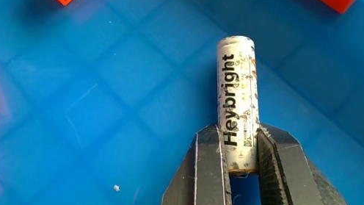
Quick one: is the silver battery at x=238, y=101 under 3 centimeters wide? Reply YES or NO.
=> YES
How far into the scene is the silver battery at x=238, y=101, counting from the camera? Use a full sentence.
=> In camera coordinates, the silver battery at x=238, y=101 has a depth of 9.7 centimeters.
